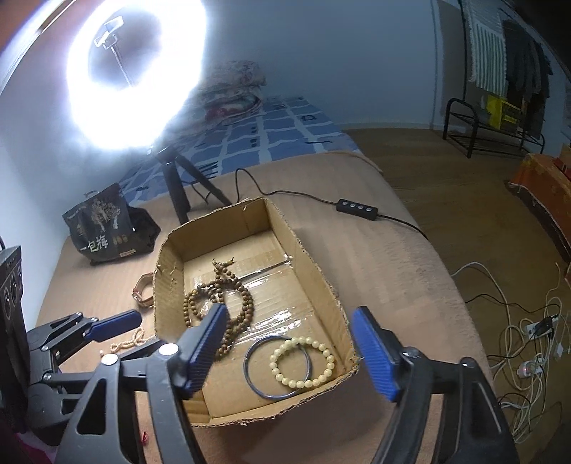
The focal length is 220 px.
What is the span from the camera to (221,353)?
0.710ft

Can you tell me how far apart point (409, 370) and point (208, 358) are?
0.269ft

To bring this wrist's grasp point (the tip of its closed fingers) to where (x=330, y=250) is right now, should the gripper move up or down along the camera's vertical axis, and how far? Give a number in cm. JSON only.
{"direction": "up", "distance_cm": 3.3}

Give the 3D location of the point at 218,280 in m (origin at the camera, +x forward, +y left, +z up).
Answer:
(0.278, 0.090, -0.042)

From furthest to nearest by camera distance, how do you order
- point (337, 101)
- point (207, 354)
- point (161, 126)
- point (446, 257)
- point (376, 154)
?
1. point (337, 101)
2. point (376, 154)
3. point (446, 257)
4. point (161, 126)
5. point (207, 354)

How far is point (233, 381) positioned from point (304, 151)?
0.55 metres

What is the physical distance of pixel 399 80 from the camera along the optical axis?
1.14 m

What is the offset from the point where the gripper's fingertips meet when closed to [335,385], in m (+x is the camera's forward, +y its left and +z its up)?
(0.006, -0.034, -0.064)

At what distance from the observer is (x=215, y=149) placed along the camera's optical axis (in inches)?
27.84

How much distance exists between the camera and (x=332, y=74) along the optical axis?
44.49 inches

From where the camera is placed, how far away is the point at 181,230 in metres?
0.29

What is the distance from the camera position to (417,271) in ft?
0.84

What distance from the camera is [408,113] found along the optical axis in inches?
52.86

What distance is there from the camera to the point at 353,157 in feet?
1.58

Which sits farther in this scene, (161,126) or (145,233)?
(145,233)

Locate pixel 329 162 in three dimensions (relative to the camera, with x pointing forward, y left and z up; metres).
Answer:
(0.475, -0.098, 0.199)

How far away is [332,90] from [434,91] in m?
0.93

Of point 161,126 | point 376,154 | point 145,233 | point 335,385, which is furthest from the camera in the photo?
point 376,154

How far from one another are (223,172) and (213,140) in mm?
372

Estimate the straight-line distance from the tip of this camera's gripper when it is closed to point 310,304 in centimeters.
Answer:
12.5

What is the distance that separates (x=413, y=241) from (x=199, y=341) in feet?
1.02

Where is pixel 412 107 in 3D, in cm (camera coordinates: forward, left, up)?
(130.0, -101.9, 114.5)

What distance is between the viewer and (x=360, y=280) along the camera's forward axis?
263 mm

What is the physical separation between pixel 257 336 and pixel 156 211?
16.50 inches

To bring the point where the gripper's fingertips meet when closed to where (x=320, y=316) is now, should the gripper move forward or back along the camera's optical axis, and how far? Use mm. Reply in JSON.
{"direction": "forward", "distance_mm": 101}

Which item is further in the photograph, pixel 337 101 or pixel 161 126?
pixel 337 101

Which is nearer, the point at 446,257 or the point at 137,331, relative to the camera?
the point at 137,331
